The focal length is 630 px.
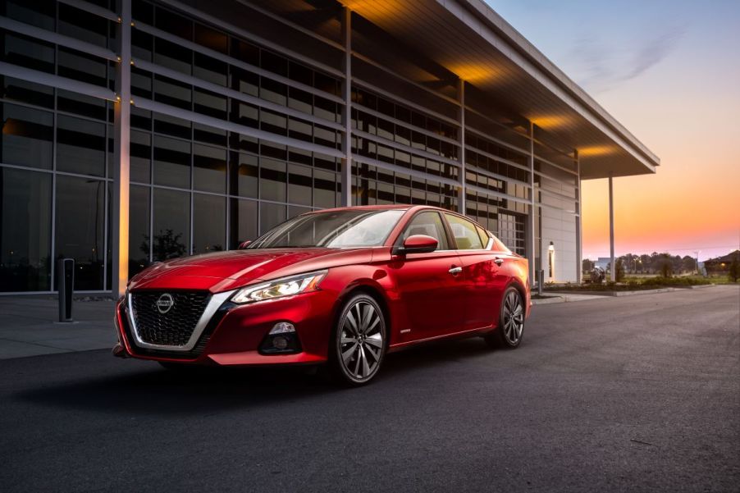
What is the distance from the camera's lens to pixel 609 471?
10.3 ft

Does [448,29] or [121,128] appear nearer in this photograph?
[121,128]

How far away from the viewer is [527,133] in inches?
1411

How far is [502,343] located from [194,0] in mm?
15617

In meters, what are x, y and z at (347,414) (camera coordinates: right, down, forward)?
(-0.15, 1.13, 4.25)

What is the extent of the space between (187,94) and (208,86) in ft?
8.06

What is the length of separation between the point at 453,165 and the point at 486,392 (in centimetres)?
2454

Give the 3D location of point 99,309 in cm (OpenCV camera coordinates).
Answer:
(-568, 133, 1326)

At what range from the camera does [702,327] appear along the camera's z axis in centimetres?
1119

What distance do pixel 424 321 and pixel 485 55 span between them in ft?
69.3

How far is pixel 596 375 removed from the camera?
598 cm

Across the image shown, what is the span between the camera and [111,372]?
5852 millimetres

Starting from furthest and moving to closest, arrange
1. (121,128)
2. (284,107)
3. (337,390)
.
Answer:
1. (284,107)
2. (121,128)
3. (337,390)

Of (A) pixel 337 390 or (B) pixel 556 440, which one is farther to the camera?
(A) pixel 337 390

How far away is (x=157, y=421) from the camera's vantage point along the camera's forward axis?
4.04 metres

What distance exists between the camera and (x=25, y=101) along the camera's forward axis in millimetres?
16406

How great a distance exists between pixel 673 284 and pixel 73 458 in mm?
42584

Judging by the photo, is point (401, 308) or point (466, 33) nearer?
point (401, 308)

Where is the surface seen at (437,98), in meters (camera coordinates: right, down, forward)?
(3.10, -6.80, 28.88)

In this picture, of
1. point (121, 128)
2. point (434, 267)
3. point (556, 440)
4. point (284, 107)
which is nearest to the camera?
point (556, 440)

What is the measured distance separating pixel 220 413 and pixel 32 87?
15.6 m

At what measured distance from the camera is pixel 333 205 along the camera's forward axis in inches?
984

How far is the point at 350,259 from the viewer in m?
5.17
